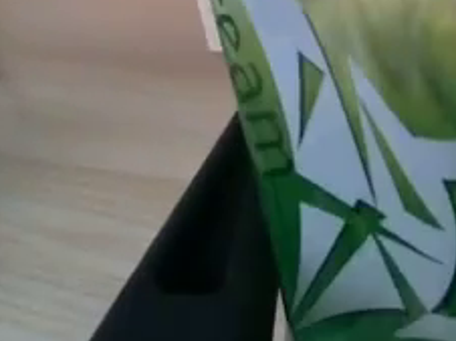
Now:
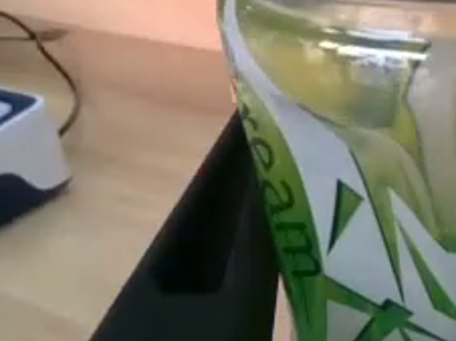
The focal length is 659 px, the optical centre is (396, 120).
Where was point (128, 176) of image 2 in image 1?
[62, 197]
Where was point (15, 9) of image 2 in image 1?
out of view
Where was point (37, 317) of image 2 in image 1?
out of view
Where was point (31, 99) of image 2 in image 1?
out of view
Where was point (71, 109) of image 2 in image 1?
out of view
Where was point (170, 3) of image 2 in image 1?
out of view
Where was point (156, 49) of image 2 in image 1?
out of view
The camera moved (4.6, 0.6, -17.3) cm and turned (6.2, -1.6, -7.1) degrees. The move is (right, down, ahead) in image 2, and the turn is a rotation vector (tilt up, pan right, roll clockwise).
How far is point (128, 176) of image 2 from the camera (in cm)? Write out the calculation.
Match in image 1: (62, 197)
Lens distortion: small
With the camera's turn undone = (62, 197) rotated by (-6.2, 1.6, 7.1) degrees = (69, 228)
Shift in x = 69 - 128 = -59 px
Pixels from centre = 69 - 396 = -327 px
Depth = (focal length × move right - pixels from centre × move ahead) / shift = (659 × 4.6 - (-327) × (-17.3)) / (-59) = (3031.4 - 5657.1) / (-59) = -2625.7 / (-59) = 44.5 cm
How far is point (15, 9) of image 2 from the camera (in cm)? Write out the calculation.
Match in image 1: out of view, so can't triangulate
Depth by eye ≈ 81.9 cm
